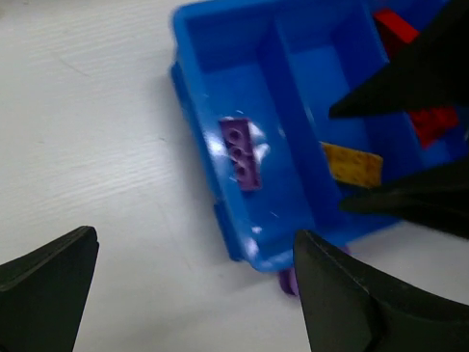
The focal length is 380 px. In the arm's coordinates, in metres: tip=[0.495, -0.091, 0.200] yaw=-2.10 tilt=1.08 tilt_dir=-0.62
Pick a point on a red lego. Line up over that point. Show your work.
Red lego: at (432, 122)
Where the gripper would land: (163, 253)
Error right in the picture ≈ 0.232 m
Error up in the picture ≈ 0.116 m
Picture right, in the arm's axes = (cos(yaw), sin(yaw)) = (cos(-2.10), sin(-2.10)) = (-0.505, -0.863)
Picture up, in the arm's axes = (-sin(yaw), cos(yaw)) = (0.863, -0.505)
Move = error right × picture right + error up × picture up = 0.232 × (-0.505, -0.863) + 0.116 × (0.863, -0.505) = (-0.017, -0.259) m
Goal = tip + move = (0.495, -0.091) + (-0.017, -0.259) = (0.478, -0.350) m
Distance to move = √((-0.017)² + (-0.259)²) = 0.260 m
Lined up to begin with (within 0.02 m)? 0.260 ≥ 0.02, so no
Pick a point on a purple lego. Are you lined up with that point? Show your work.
Purple lego: at (236, 128)
Where the gripper would land: (163, 253)
Error right in the picture ≈ 0.058 m
Error up in the picture ≈ 0.107 m
Picture right, in the arm's axes = (cos(yaw), sin(yaw)) = (cos(-2.10), sin(-2.10)) = (-0.505, -0.863)
Picture up, in the arm's axes = (-sin(yaw), cos(yaw)) = (0.863, -0.505)
Move = error right × picture right + error up × picture up = 0.058 × (-0.505, -0.863) + 0.107 × (0.863, -0.505) = (0.063, -0.104) m
Goal = tip + move = (0.495, -0.091) + (0.063, -0.104) = (0.558, -0.195) m
Distance to move = √(0.063² + (-0.104)²) = 0.122 m
Lined up (within 0.02 m)? 0.122 ≥ 0.02, so no
